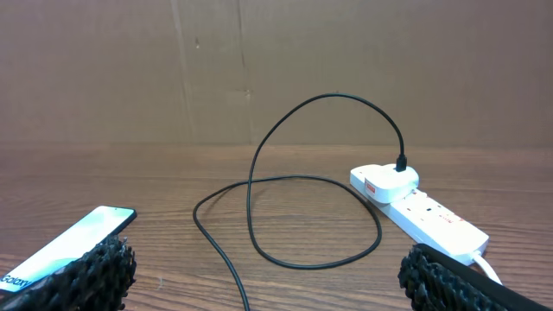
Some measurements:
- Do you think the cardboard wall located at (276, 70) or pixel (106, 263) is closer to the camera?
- Pixel (106, 263), I think.
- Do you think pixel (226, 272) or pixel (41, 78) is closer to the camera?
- Pixel (226, 272), I think.
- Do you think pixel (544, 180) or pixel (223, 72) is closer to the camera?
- Pixel (544, 180), I think.
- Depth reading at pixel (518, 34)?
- About 48.7cm.
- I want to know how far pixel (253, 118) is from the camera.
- 63.5cm from the camera.
